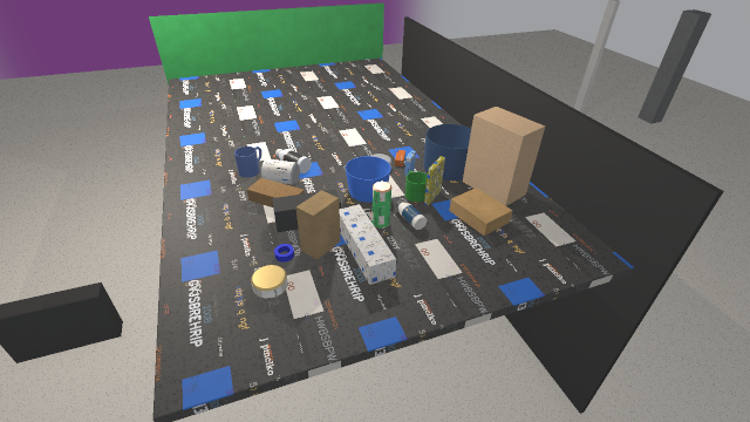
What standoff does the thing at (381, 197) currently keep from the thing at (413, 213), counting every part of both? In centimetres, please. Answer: Approx. 3.6 cm.
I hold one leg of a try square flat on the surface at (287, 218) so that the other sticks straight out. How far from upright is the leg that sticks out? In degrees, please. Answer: Approx. 90°.
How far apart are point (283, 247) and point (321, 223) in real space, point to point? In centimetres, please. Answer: Approx. 14.6 cm.
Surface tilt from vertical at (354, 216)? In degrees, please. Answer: Approx. 90°.
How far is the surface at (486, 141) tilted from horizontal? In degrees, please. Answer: Approx. 90°.
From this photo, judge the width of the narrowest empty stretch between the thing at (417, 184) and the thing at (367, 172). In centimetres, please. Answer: Approx. 5.1 cm.
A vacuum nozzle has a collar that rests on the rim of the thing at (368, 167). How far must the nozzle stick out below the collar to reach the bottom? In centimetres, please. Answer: Approx. 8.6 cm.
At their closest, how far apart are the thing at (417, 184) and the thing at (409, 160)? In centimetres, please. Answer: Approx. 4.0 cm.
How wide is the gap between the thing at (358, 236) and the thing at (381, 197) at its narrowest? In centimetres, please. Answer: Approx. 2.8 cm.
